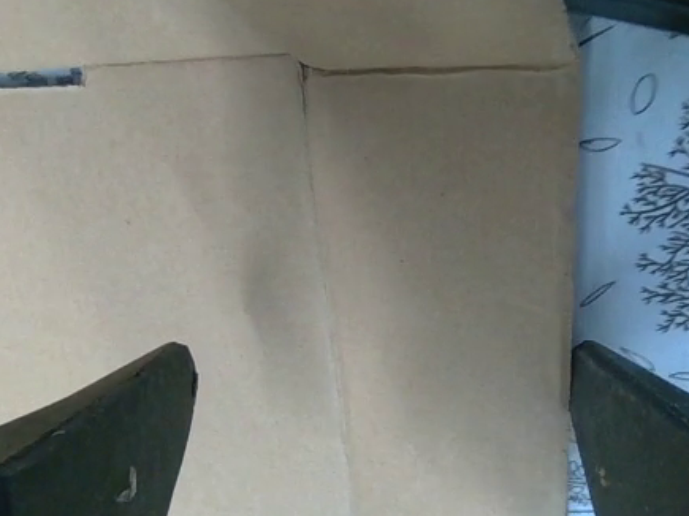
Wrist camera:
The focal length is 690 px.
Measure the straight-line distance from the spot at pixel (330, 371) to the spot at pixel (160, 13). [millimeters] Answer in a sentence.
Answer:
The real-world distance between the spot at pixel (330, 371) and the spot at pixel (160, 13) is approximately 93 mm.
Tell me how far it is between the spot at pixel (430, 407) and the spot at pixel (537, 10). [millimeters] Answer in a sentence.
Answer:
The straight-line distance between the spot at pixel (430, 407) and the spot at pixel (537, 10) is 95 mm.
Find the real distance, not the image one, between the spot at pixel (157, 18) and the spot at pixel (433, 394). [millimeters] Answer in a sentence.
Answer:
Going straight from the spot at pixel (157, 18) to the spot at pixel (433, 394) covers 108 mm.
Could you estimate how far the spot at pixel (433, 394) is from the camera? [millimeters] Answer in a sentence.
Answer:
The range from the camera to the spot at pixel (433, 394) is 166 mm.
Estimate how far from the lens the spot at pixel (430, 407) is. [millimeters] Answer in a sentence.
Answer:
The spot at pixel (430, 407) is at a depth of 167 mm.
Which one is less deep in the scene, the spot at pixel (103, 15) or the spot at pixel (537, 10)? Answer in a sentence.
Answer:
Between the spot at pixel (103, 15) and the spot at pixel (537, 10), the one that comes first in depth is the spot at pixel (537, 10).
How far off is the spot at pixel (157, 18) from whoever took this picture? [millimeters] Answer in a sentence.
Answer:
The distance between the lens and the spot at pixel (157, 18) is 155 mm.
